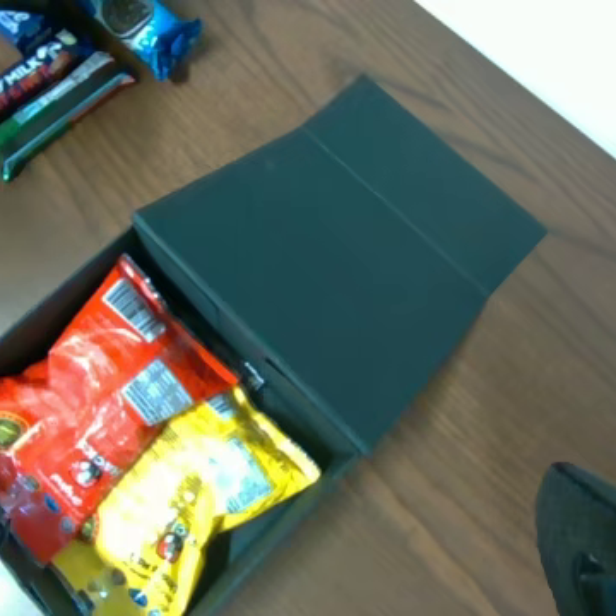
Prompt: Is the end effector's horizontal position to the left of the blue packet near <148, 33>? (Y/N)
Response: N

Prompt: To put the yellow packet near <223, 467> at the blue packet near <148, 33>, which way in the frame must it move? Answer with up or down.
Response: up

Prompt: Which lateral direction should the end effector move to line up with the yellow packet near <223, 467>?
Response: left

